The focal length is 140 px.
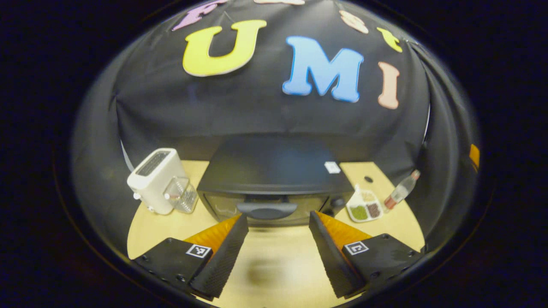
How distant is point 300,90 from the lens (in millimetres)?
484

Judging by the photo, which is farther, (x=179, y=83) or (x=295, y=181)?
(x=179, y=83)

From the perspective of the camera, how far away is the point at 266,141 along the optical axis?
415 mm

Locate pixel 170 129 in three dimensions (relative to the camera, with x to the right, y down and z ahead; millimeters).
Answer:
(-526, -156, 534)

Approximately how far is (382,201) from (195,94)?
93.5 centimetres

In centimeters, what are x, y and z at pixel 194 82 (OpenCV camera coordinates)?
(-33.8, -35.5, 42.6)

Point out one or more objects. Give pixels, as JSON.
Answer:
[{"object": "pale wooden table", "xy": [282, 265]}]

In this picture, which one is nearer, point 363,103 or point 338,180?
point 338,180

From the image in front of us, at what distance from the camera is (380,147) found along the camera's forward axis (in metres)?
0.65

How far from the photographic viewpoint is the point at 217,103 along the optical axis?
0.49m

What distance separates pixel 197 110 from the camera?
49.8cm

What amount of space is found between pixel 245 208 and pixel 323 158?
24.6 cm

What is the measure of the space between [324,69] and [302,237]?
69.2cm

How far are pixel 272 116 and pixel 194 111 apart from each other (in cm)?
35.2

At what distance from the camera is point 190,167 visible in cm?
58.0

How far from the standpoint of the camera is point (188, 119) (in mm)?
516

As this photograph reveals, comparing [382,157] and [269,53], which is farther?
[382,157]

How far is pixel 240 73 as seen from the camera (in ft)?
1.43
